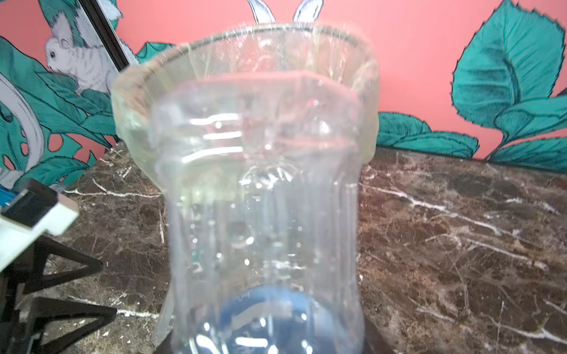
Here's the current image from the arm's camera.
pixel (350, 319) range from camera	8.2 centimetres
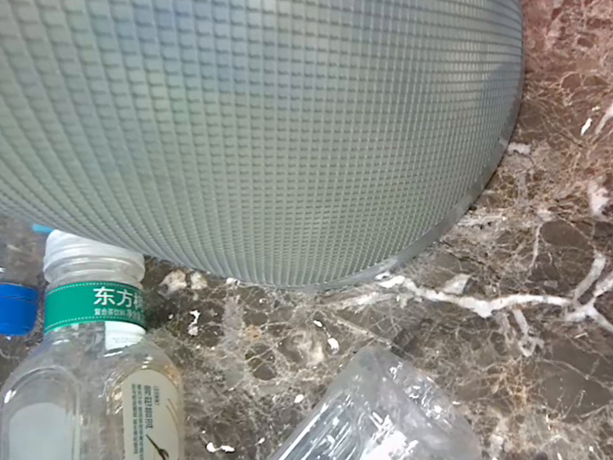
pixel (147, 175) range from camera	16.2 centimetres
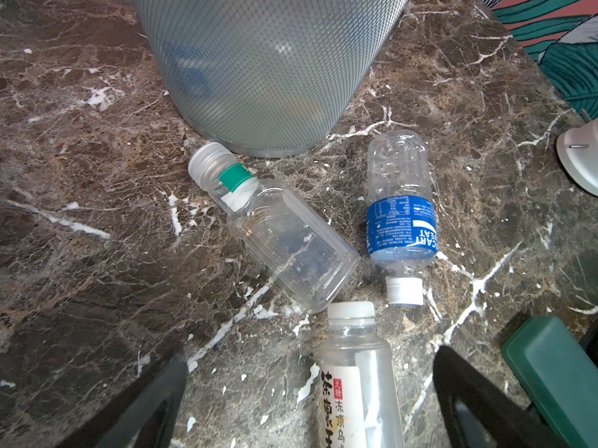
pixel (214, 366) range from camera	21.2 centimetres
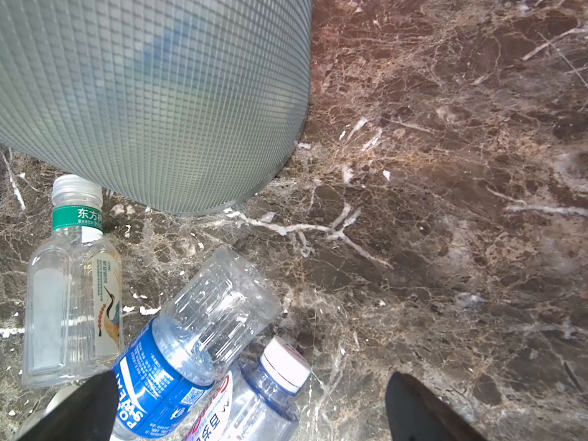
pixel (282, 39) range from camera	15.5 centimetres
